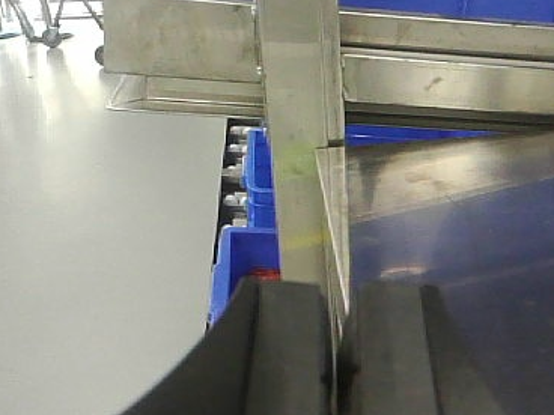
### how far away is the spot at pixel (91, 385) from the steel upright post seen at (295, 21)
114.7 centimetres

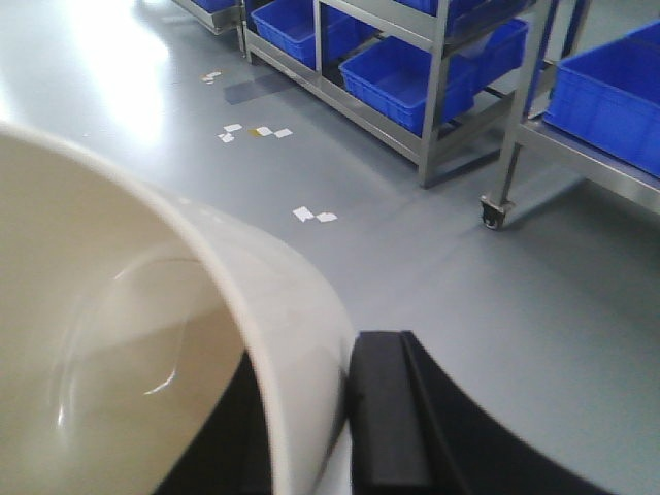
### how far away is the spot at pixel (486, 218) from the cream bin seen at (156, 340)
150.0 centimetres

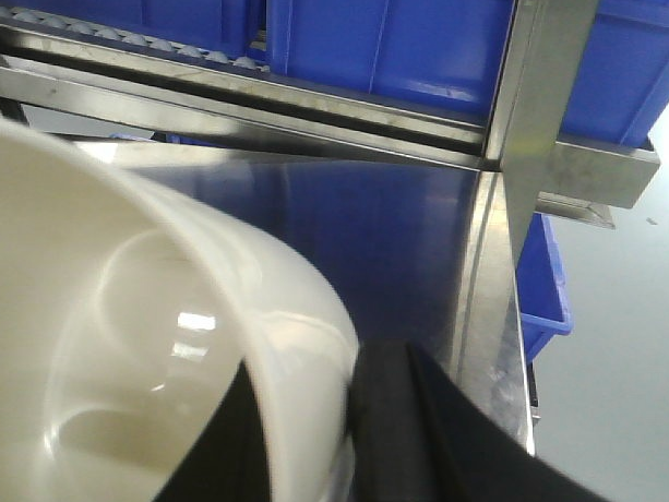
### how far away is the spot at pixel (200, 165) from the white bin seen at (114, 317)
42.6 centimetres

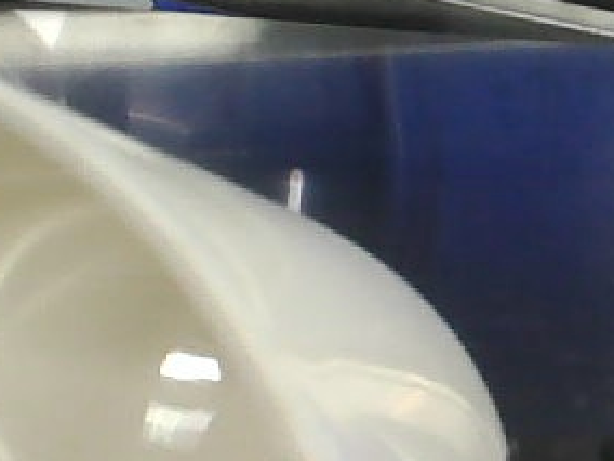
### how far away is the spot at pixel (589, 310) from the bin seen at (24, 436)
34.3 centimetres

